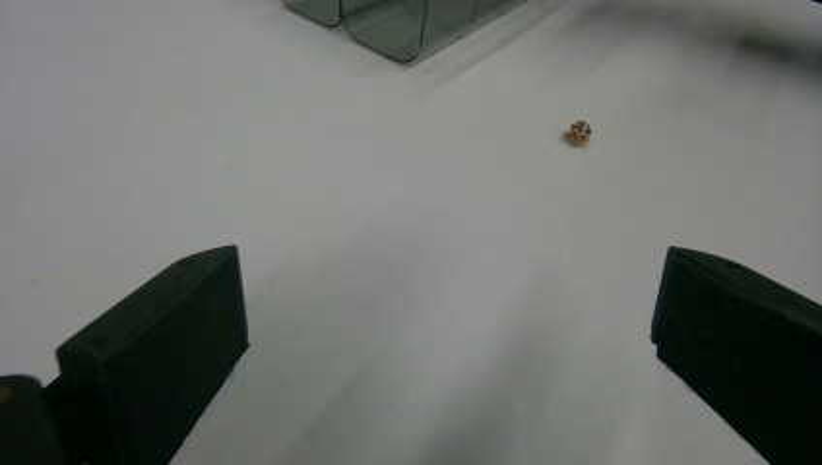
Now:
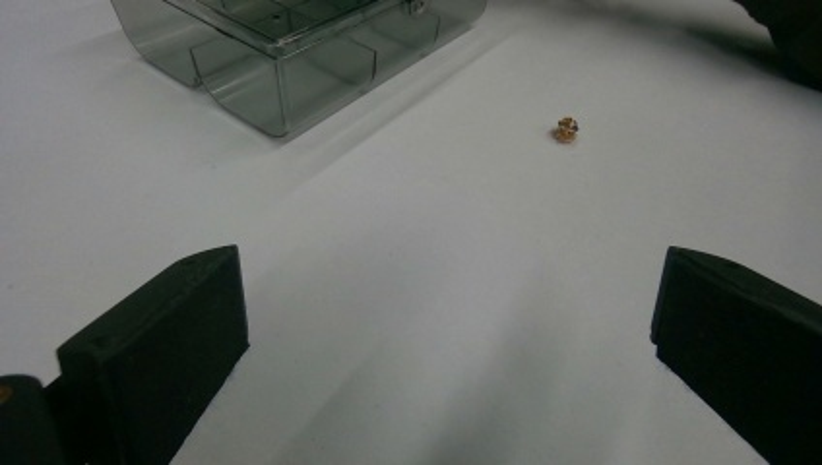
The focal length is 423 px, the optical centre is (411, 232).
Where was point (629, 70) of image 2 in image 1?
[642, 73]
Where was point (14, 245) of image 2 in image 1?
[37, 242]
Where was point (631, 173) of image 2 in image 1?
[644, 177]
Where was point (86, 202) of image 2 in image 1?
[106, 201]
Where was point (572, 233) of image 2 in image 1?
[585, 237]
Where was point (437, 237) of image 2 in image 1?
[450, 239]
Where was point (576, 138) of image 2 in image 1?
[589, 142]
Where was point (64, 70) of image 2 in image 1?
[84, 70]
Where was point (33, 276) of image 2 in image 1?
[56, 272]
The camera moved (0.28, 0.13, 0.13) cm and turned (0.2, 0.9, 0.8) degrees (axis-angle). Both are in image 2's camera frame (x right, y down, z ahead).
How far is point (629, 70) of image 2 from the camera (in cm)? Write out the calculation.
Same point in image 1: (642, 73)
Lens distortion: small
With the camera's turn undone = (642, 73) rotated by (-0.2, -0.9, -0.8) degrees = (631, 73)
Shift in y = 73 - 70 = 3 px, too small to triangulate
Depth: about 28.4 cm
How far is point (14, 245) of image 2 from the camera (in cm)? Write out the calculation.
Same point in image 1: (37, 242)
Lens distortion: small
With the camera's turn undone = (37, 242) rotated by (-0.2, -0.9, -0.8) degrees = (25, 249)
Shift in x = 25 - 14 = 11 px
Pixels from centre = 25 - 411 = -386 px
Depth = (focal length * move right - pixels from centre * move ahead) / shift = (423 * 0.28 - (-386) * 0.13) / 11 = (118.44 - (-50.18)) / 11 = 168.62 / 11 = 15.3 cm
